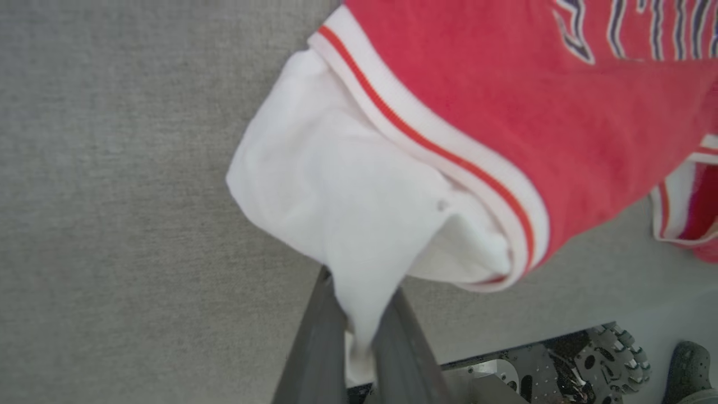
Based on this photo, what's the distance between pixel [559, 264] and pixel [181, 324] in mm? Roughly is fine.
193

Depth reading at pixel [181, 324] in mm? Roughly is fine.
112

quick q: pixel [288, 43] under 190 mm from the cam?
yes

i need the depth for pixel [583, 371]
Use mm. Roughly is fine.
449

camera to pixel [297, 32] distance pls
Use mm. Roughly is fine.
98

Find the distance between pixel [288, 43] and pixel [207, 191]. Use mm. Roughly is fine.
63

